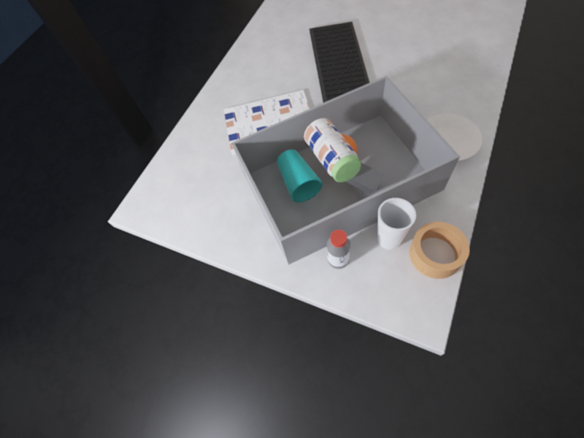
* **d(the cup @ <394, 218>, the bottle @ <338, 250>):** 147 mm
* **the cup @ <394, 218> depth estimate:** 732 mm
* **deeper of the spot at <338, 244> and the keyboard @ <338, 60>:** The keyboard @ <338, 60>
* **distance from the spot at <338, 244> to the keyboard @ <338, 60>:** 603 mm
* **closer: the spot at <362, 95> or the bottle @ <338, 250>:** The bottle @ <338, 250>
